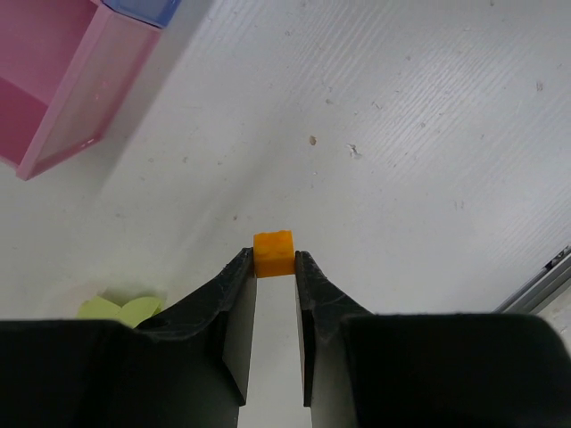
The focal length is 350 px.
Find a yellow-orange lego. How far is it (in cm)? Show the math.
Position in the image: (274, 258)
Edge pixels: (254, 256), (293, 252)
Size in the image = √((293 − 254)² + (256 − 252)²) = 39 px
Real size ≈ 1.5 cm
Depth = focal length × real size ÷ size in the image = 350 × 1.5 ÷ 39 = 13.5 cm
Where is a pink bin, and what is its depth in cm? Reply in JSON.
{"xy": [54, 49], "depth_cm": 18.0}
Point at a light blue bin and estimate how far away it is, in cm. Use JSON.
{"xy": [155, 12], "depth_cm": 15.8}
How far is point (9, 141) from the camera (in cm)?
14.4
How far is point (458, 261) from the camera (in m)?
0.259
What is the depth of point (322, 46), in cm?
19.3
